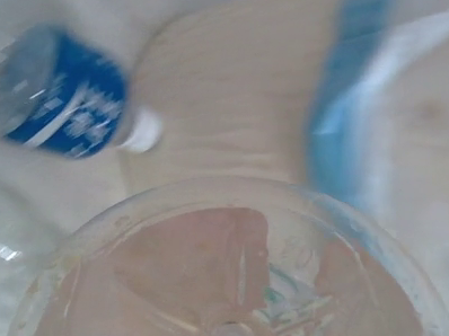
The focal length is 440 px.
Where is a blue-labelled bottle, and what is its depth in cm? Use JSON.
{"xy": [59, 91], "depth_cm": 21.1}
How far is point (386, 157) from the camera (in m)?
0.179
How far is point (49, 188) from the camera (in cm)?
27.8
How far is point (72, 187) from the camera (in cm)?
29.1
